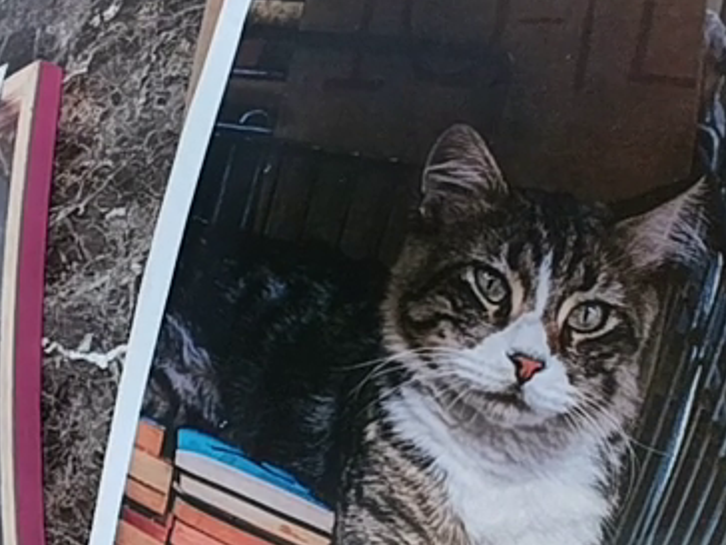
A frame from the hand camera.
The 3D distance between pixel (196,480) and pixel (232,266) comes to 0.091 meters.
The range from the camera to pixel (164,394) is 0.288 meters.
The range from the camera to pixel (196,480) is 0.273 meters.
